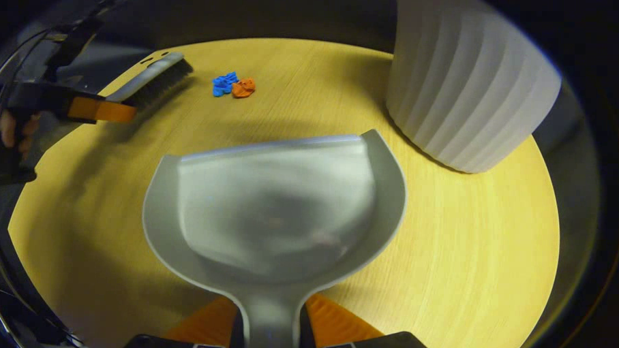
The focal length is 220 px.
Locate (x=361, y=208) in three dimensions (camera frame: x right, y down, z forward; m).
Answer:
(0.042, 0.030, 0.166)

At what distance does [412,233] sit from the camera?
0.567ft

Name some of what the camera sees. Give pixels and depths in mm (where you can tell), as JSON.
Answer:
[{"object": "white ribbed garbage bin", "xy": [463, 82]}, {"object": "broom", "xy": [153, 78]}, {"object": "blue trash", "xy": [223, 83], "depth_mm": 262}, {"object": "grey dustpan", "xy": [276, 210], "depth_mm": 166}]

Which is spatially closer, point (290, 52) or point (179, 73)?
point (179, 73)

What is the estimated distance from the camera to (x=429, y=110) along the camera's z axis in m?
0.180

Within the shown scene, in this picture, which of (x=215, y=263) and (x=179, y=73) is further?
(x=179, y=73)

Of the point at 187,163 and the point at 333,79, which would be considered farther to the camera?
the point at 333,79

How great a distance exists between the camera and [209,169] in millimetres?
177

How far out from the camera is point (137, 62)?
1.355ft

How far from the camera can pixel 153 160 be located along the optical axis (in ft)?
0.679

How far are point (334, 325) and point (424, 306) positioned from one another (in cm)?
11.0

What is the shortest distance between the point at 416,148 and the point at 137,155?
33.9cm

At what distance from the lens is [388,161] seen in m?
0.164

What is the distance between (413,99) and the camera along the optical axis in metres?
0.193

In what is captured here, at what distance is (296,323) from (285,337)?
0.010 metres

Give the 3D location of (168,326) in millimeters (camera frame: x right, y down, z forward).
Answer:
(-114, 147, 111)

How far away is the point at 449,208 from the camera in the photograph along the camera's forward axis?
0.616 ft

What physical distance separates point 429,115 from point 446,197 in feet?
0.309
